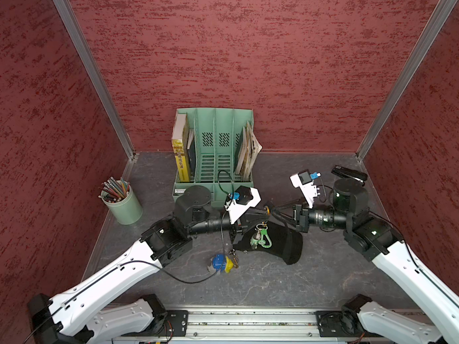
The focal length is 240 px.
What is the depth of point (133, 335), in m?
0.73
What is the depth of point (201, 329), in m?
0.75
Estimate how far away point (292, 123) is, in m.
1.12
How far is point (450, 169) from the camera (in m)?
0.76
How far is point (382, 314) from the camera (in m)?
0.59
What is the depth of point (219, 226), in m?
0.54
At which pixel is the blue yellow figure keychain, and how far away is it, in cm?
(222, 264), 82.6 cm
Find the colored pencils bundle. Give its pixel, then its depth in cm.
(112, 190), 91.0 cm
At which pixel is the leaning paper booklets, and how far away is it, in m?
(251, 147), 0.953 m
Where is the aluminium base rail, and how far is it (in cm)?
(212, 330), 74.9 cm
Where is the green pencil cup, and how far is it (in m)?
(121, 201), 0.860 m
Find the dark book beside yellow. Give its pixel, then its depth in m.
(191, 148), 0.998 m
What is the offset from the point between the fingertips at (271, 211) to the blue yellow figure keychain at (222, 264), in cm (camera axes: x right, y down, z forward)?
-14.3, 20.9, 17.6
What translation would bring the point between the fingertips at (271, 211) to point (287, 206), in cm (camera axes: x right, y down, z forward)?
3.4, -1.6, -3.2
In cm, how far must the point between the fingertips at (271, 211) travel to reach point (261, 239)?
8.6
